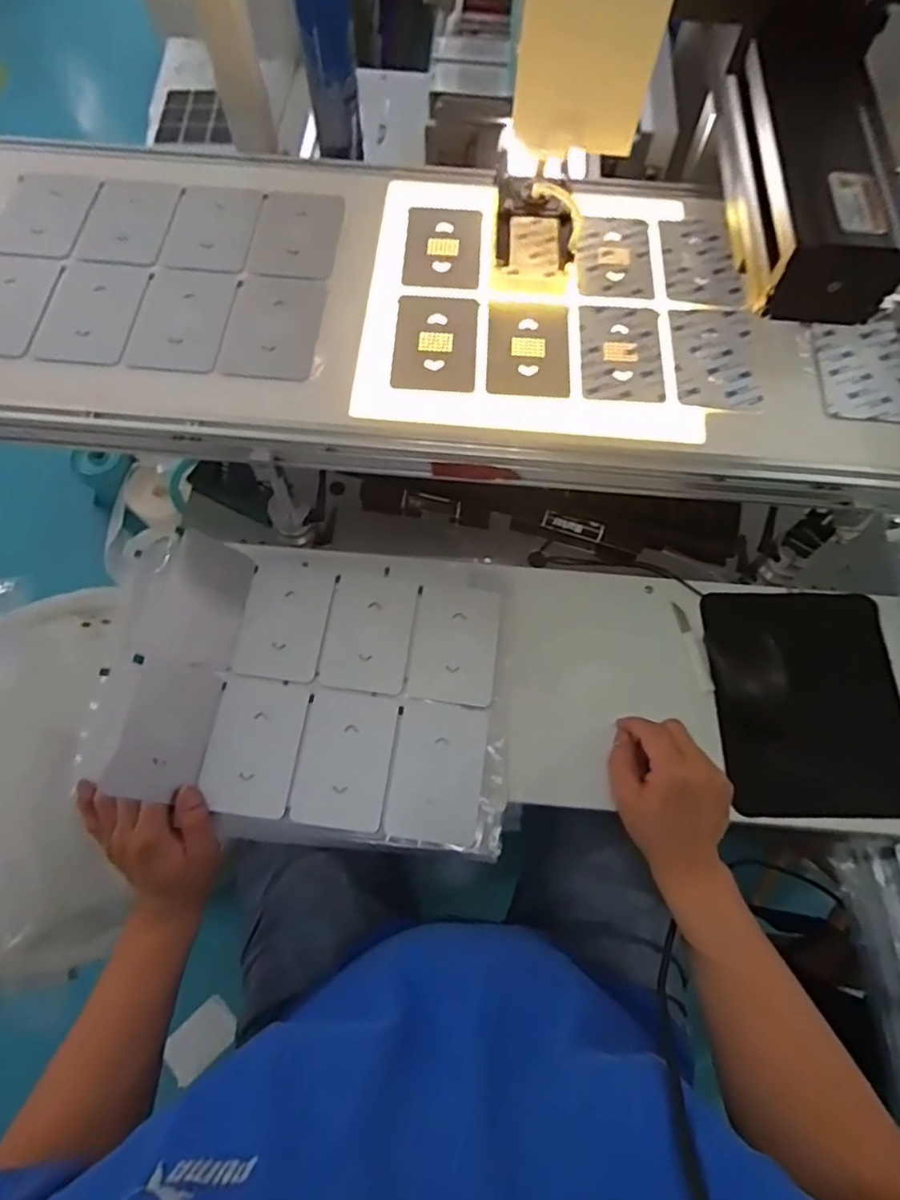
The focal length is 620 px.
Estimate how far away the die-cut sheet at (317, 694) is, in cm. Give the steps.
Edges: (83, 741), (503, 738)
Actual span ≈ 38.5 cm
Span in the image = √((503 − 83)² + (741 − 738)²) = 420 px
Distance = focal length × actual span / span in the image = 620 × 38.5 / 420 = 56.8 cm
